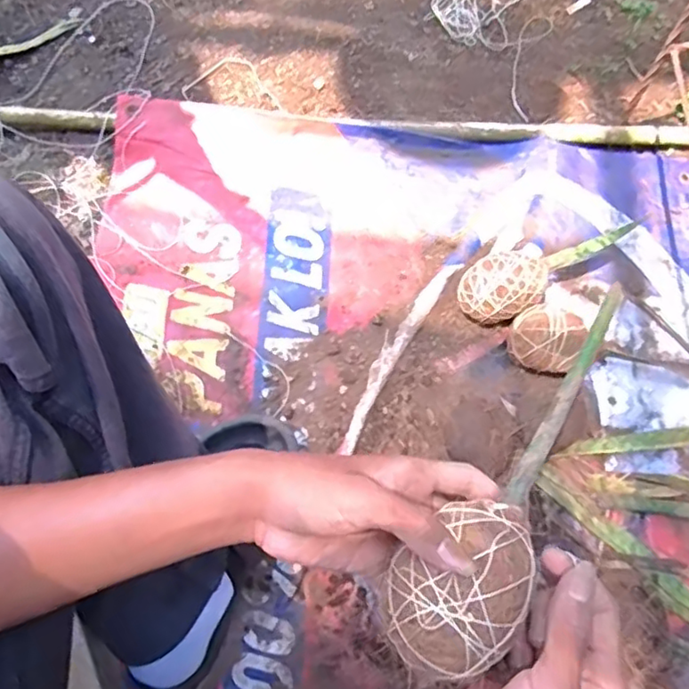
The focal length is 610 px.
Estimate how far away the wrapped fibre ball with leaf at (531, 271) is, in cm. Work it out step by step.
Edge pixels: (477, 323), (637, 222)
True span ~ 21.1 cm
Span in the image = sqrt((637 - 477)**2 + (323 - 222)**2) = 189 px
Distance = focal length * true span / span in the image = 610 * 21.1 / 189 = 68.1 cm
